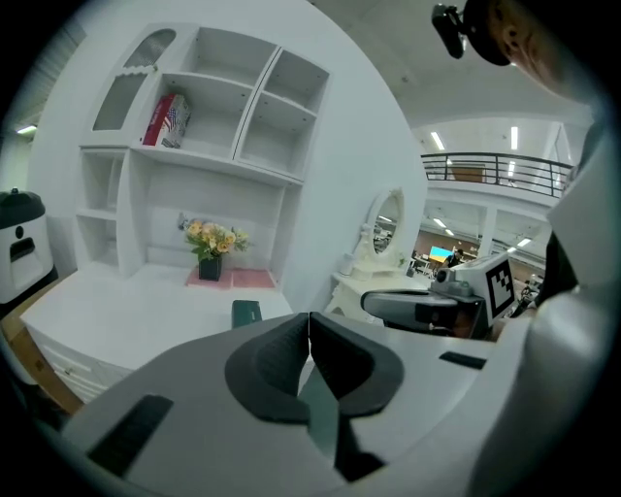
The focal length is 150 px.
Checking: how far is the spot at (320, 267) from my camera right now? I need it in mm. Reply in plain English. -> The range from the camera to the spot at (320, 267) is 1063mm.
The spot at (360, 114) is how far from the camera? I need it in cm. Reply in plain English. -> The z-distance from the camera to the spot at (360, 114) is 85.8cm.
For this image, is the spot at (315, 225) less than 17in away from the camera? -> nope
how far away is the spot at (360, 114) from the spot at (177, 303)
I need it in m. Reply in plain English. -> The 3D distance between the spot at (177, 303) and the spot at (360, 114) comes to 1.546m.
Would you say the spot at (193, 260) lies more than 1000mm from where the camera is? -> nope
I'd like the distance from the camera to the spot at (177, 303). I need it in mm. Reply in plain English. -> The spot at (177, 303) lies at roughly 390mm from the camera.
